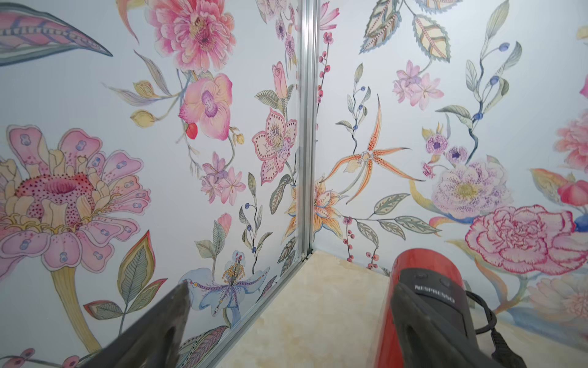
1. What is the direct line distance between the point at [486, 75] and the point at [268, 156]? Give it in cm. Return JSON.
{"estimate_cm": 42.3}
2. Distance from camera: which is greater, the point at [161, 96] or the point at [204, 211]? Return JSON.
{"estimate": "point at [204, 211]"}
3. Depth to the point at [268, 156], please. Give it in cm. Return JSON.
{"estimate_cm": 45.9}
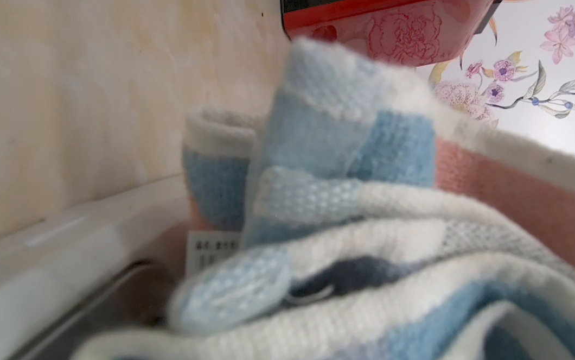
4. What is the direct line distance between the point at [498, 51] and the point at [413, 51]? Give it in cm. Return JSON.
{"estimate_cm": 34.9}
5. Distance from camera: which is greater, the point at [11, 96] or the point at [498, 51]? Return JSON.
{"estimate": "point at [498, 51]"}
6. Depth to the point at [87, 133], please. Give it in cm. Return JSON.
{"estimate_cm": 10.8}
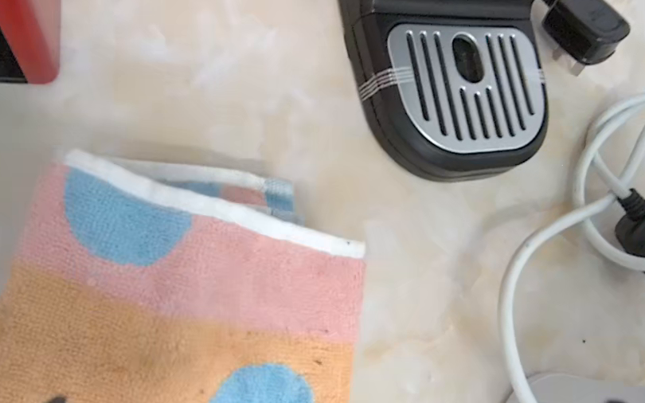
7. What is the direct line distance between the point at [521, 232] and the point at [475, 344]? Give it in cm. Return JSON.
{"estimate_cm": 6.8}
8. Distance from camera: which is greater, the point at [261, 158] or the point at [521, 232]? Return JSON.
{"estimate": "point at [521, 232]"}
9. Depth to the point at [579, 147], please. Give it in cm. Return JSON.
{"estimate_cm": 34.1}
